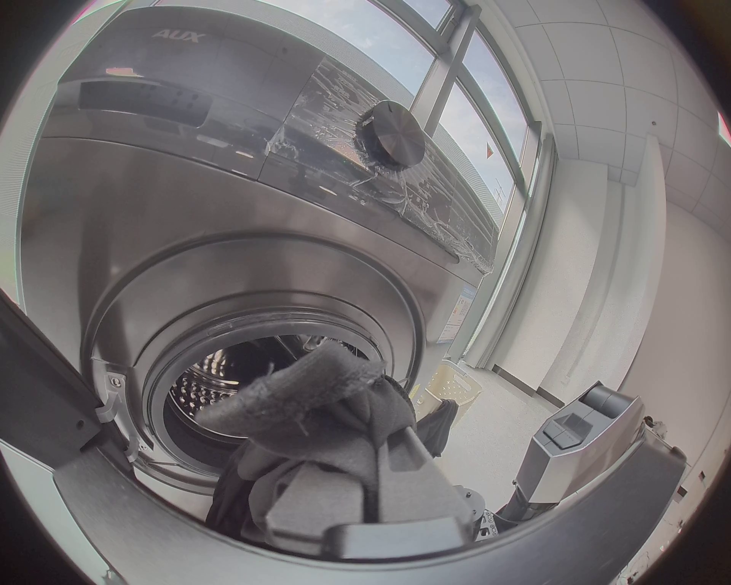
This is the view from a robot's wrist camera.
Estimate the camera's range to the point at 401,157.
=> 13.4cm
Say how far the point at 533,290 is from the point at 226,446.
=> 253.0cm
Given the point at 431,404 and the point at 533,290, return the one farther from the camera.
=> the point at 533,290
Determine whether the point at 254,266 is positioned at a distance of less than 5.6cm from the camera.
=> no
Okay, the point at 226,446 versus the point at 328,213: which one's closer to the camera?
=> the point at 328,213
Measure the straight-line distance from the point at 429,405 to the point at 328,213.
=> 66.5cm
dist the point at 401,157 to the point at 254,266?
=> 14.1cm
